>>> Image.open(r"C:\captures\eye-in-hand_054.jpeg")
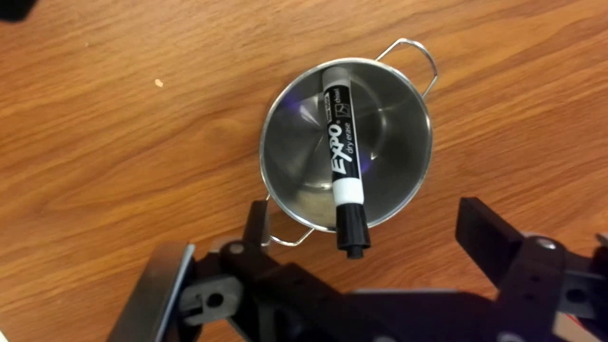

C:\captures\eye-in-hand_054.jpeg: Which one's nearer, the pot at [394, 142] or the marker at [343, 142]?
That would be the marker.
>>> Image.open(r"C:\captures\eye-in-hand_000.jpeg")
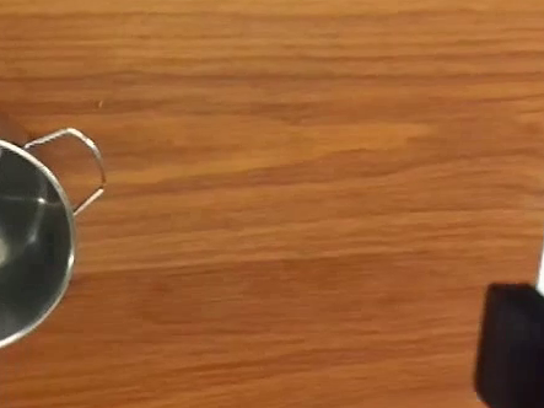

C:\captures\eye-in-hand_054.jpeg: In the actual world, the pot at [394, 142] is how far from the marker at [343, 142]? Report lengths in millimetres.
~58 mm
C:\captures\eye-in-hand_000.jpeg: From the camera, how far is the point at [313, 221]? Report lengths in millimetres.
I'd say 463 mm.
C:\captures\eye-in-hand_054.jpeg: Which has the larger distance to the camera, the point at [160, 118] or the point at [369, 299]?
The point at [160, 118] is further away.
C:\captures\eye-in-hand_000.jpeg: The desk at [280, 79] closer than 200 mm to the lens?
No.
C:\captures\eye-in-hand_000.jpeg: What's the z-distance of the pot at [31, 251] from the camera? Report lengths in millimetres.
I'd say 404 mm.
